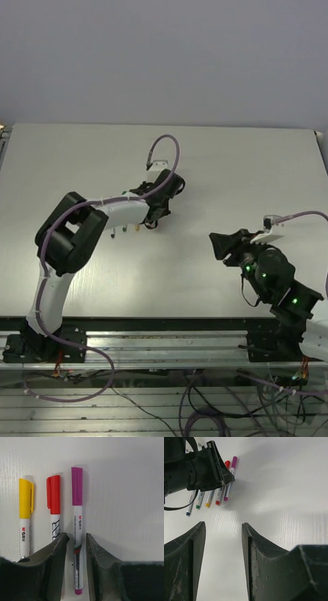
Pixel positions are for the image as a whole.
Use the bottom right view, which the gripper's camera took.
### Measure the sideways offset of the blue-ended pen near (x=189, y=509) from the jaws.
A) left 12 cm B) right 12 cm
A

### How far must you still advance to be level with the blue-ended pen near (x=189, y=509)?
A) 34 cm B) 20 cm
B

